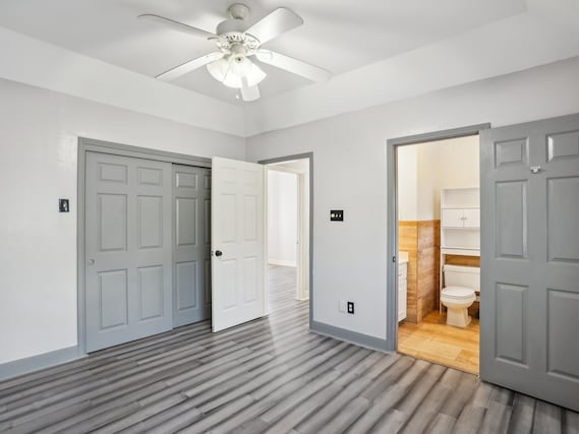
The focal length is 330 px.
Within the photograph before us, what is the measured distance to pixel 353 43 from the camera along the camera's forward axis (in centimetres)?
263

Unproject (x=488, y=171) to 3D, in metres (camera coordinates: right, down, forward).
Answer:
(1.56, -0.36, 2.54)

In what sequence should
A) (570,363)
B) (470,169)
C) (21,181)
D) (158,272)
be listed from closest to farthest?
1. (570,363)
2. (21,181)
3. (158,272)
4. (470,169)

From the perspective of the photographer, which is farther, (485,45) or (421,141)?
(421,141)

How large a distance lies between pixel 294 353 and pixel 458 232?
286 cm

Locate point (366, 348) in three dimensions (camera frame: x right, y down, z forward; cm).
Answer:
(79, 134, 332)

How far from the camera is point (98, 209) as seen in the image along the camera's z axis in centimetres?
325

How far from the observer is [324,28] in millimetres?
2427

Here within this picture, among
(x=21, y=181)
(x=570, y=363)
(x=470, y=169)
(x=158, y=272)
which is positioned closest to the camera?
(x=570, y=363)

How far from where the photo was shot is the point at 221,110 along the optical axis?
4.06 metres

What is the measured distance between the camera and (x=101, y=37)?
2579mm

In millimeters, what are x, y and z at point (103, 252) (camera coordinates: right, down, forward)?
(-1864, 357, 3288)

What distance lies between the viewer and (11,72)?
267cm

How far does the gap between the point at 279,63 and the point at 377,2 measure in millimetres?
735

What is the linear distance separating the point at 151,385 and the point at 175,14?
278 cm

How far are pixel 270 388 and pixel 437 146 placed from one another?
389cm

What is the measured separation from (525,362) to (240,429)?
6.89 feet

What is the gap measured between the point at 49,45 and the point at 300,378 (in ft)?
11.2

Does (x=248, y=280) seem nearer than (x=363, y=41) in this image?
No

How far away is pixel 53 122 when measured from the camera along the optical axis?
115 inches

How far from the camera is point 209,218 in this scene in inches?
166

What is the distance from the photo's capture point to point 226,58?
7.76ft
